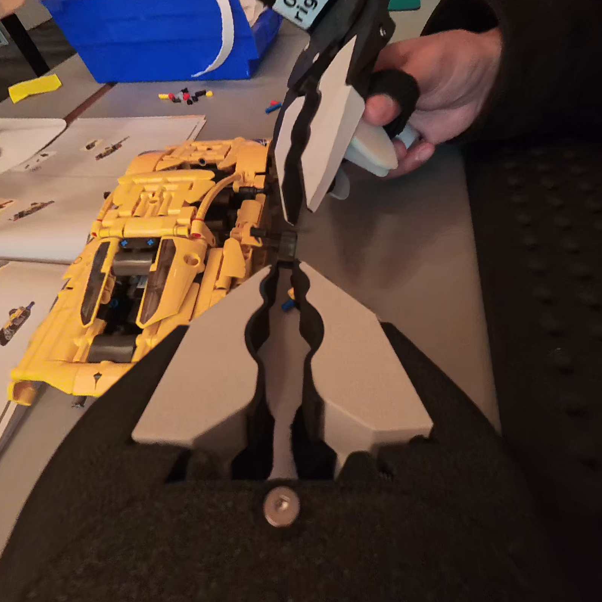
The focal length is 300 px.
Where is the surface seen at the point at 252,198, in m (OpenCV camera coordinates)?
(-0.037, -0.078, 0.226)

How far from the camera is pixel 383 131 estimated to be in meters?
0.184

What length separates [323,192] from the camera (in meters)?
0.155

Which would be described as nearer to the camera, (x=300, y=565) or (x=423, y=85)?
(x=300, y=565)

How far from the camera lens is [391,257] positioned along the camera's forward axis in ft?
0.771

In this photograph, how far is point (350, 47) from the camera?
164 millimetres

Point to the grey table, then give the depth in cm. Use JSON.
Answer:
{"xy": [398, 285], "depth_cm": 22.1}

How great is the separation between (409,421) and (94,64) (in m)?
0.646

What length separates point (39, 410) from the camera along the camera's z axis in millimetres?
186

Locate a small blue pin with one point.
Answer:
(288, 304)

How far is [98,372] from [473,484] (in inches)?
5.96

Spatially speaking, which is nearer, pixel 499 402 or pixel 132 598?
pixel 132 598

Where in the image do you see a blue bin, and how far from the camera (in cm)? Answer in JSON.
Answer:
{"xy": [162, 33], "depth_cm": 39.7}

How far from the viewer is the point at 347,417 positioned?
6.9cm

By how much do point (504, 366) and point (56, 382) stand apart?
23.1 cm

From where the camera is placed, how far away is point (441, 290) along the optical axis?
0.216 metres

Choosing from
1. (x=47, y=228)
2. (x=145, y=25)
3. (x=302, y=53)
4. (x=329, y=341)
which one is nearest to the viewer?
(x=329, y=341)

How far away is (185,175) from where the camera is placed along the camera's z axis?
0.645ft

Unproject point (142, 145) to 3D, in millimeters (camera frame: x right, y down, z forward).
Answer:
(-190, -187, 353)

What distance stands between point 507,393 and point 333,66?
204mm

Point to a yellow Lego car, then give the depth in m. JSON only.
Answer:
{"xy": [162, 245], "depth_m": 0.166}
